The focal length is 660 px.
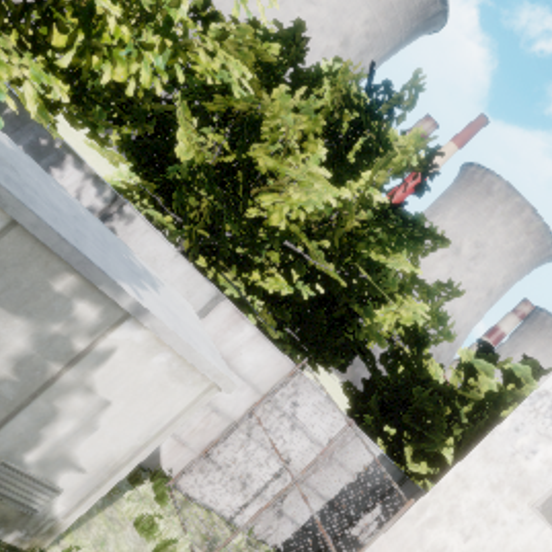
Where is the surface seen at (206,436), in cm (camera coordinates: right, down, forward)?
(-145, 341, 1464)

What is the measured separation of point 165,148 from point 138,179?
88 centimetres

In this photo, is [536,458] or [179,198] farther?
[179,198]

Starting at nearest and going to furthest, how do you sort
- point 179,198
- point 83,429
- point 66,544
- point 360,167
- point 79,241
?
point 79,241 → point 83,429 → point 66,544 → point 179,198 → point 360,167

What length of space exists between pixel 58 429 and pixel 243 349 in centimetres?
593

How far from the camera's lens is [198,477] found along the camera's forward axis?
49.7 feet

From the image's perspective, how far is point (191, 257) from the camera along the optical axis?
14504mm

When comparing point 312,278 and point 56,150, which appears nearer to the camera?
point 56,150

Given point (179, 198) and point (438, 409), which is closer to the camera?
point (179, 198)

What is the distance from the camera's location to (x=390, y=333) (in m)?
18.7

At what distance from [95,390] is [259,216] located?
6138 mm

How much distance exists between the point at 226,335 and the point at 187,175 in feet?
10.9

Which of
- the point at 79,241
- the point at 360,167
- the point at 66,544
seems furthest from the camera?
the point at 360,167

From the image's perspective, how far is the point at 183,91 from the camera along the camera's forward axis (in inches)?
501

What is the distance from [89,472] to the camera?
8.82 m

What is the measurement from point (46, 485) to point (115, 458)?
86 centimetres

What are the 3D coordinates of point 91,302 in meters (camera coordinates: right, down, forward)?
(-2.05, 0.27, 7.63)

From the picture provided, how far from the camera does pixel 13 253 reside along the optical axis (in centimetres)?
700

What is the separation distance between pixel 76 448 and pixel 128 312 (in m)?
1.97

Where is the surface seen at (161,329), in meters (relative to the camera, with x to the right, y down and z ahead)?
(-1.35, 0.61, 8.08)

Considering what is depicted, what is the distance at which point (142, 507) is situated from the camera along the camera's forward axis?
1249 cm

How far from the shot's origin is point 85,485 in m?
8.89

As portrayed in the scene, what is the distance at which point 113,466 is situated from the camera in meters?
8.93
